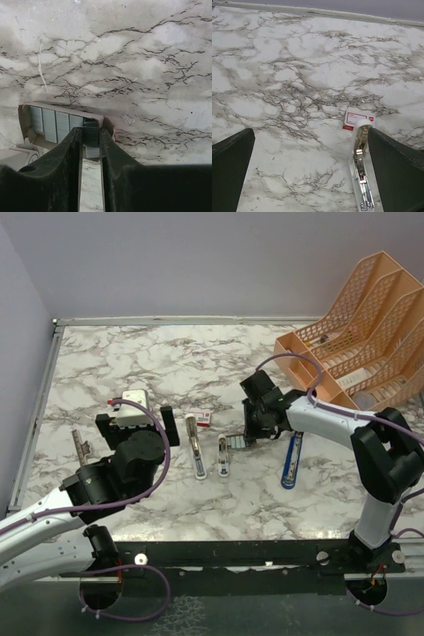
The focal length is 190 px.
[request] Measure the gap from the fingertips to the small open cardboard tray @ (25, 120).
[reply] approx. 65 millimetres
